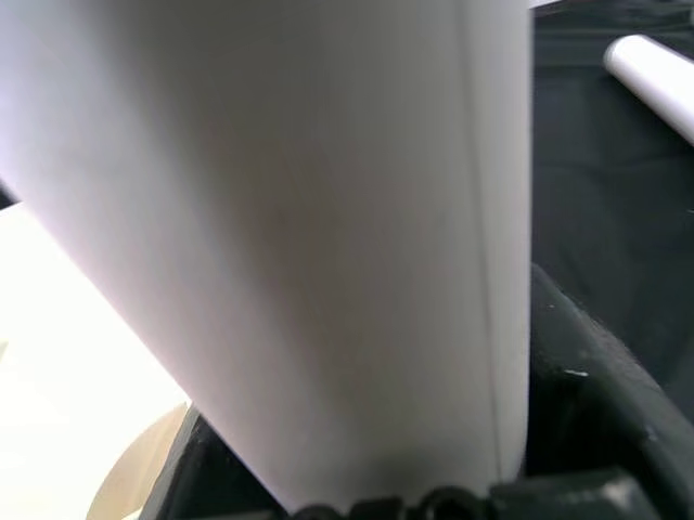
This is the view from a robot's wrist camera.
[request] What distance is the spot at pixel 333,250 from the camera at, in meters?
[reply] 0.048 m
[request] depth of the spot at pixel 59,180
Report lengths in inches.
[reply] 1.9 in
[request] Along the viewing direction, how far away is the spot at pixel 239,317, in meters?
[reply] 0.055 m
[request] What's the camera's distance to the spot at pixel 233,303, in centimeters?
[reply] 5.3 cm
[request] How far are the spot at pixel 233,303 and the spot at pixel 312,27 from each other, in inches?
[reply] 1.3 in
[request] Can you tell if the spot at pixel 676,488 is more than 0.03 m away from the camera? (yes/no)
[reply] yes
